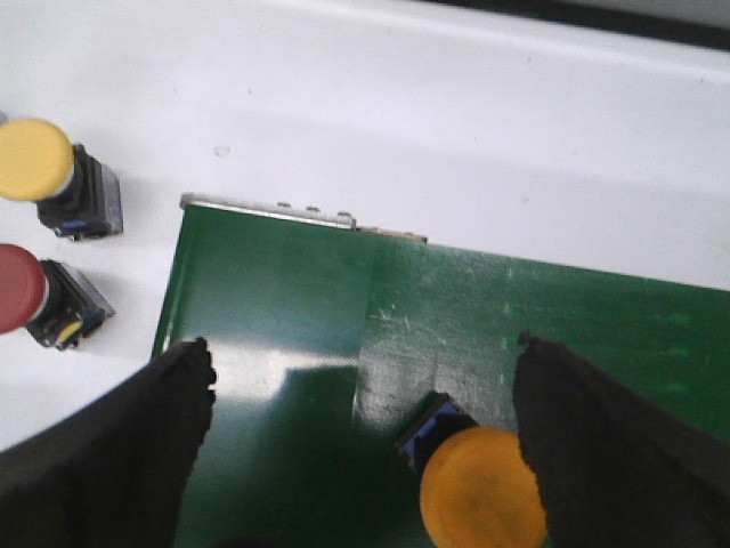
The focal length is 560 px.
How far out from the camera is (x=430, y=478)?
17.3 cm

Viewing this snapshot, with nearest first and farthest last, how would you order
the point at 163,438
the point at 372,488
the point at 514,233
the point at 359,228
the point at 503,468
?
the point at 163,438
the point at 503,468
the point at 372,488
the point at 359,228
the point at 514,233

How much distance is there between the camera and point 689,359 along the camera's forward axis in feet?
0.788

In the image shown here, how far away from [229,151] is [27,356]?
6.04 inches

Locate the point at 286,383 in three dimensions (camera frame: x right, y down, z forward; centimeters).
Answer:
(-3.3, 5.6, 23.3)

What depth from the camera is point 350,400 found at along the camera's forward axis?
23.3 cm

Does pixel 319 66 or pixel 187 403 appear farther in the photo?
pixel 319 66

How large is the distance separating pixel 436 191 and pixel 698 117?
16.8 centimetres

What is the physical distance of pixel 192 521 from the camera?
22.1 centimetres

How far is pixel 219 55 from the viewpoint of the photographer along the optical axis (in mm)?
341

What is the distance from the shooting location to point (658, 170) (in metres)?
0.333

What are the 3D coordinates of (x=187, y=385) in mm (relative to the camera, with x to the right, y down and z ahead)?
(-33, 25, 103)

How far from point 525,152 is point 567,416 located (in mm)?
260

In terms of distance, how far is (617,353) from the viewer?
24.0 cm

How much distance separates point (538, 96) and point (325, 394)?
22.4 centimetres

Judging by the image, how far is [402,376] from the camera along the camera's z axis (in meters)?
0.235

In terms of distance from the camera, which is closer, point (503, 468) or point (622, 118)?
point (503, 468)

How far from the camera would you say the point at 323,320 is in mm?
239

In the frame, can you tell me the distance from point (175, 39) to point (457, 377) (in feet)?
0.856

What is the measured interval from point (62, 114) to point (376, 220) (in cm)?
19.4

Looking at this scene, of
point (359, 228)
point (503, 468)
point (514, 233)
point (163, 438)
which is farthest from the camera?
point (514, 233)

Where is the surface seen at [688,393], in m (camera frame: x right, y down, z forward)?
(0.136, 0.061, 0.237)
